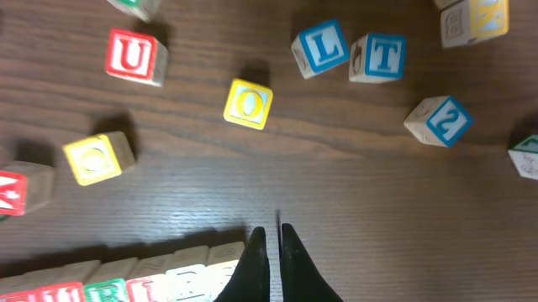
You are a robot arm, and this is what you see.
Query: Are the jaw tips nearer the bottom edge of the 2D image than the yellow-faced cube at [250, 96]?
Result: Yes.
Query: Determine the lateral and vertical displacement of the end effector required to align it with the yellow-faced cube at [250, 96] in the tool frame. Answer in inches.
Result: The gripper should go 0.5 inches left and 1.0 inches up.
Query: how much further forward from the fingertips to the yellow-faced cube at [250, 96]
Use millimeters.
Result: Around 119 millimeters forward.
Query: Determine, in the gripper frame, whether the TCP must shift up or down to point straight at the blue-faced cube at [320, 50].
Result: For pointing at the blue-faced cube at [320, 50], the required vertical shift in gripper coordinates is up.
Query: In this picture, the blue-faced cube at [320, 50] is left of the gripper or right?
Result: Right, judging by the image.
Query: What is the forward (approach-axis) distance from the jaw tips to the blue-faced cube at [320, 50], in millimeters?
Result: 134 millimeters in the pointing direction.
